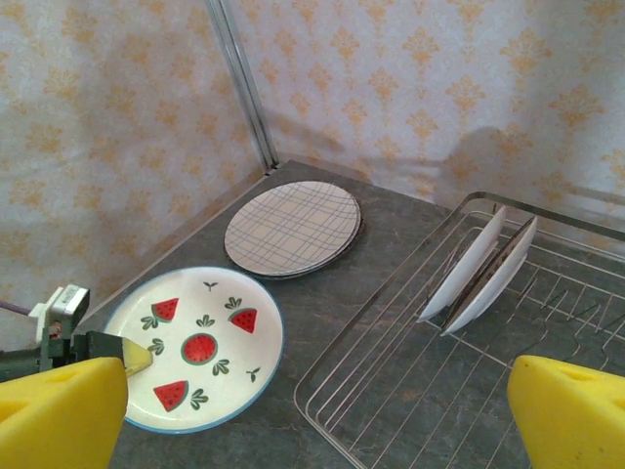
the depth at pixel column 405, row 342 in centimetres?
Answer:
about 52.9 cm
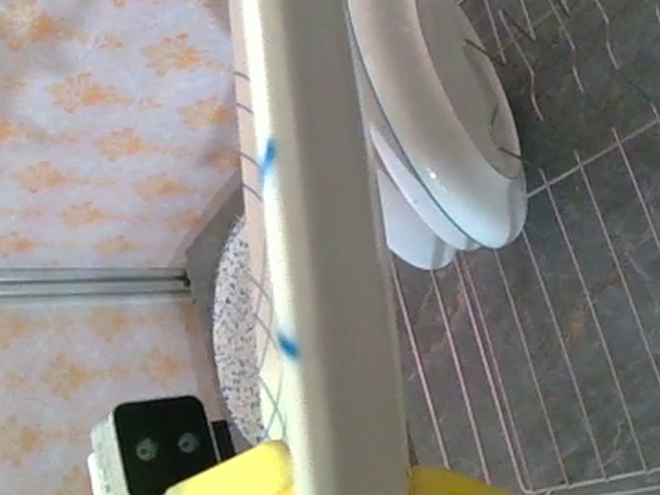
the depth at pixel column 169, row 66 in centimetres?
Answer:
about 66.7 cm
